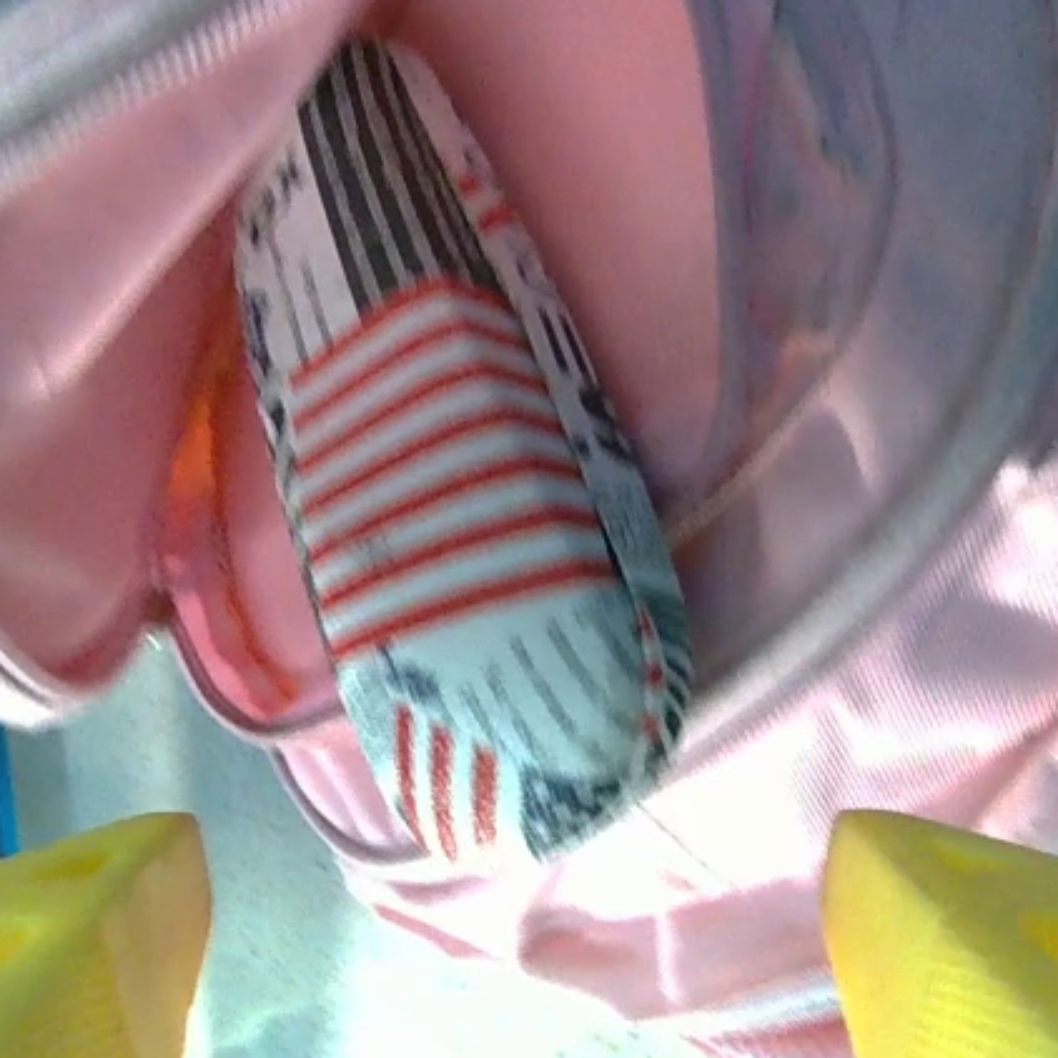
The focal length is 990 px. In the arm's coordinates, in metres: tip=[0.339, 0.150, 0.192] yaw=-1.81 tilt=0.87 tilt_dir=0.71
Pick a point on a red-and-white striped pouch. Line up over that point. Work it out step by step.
Red-and-white striped pouch: pixel (447, 552)
Going straight down, the gripper lands at: (871, 724)
Offset right in the image ≈ -0.035 m
Offset up in the image ≈ 0.028 m
Image right, in the arm's axes = (cos(yaw), sin(yaw)) = (cos(-1.81), sin(-1.81)) = (-0.237, -0.972)
Image up, in the arm's axes = (-sin(yaw), cos(yaw)) = (0.972, -0.237)
Move = offset right × image right + offset up × image up = -0.035 × (-0.237, -0.972) + 0.028 × (0.972, -0.237) = (0.036, 0.027) m
Goal = tip + move = (0.339, 0.150) + (0.036, 0.027) = (0.375, 0.177) m
Length of the move = √(0.036² + 0.027²) = 0.045 m
Lined up already (within 0.02 m)? 0.045 ≥ 0.02, so no
